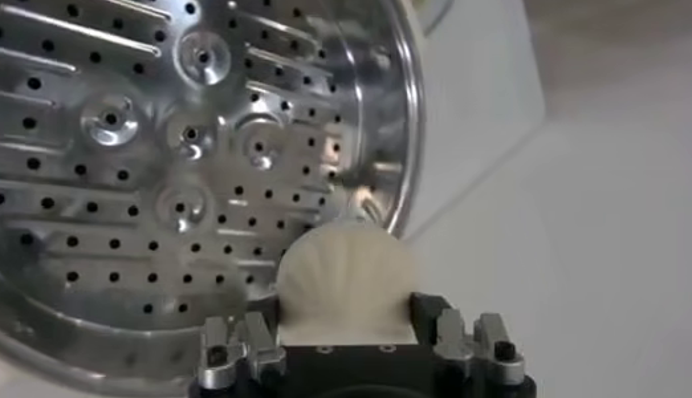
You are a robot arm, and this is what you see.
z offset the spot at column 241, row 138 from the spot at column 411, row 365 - 17 cm
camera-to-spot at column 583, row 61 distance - 90 cm
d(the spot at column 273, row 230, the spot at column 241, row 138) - 8 cm
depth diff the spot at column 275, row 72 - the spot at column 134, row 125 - 5 cm
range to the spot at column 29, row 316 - 24 cm
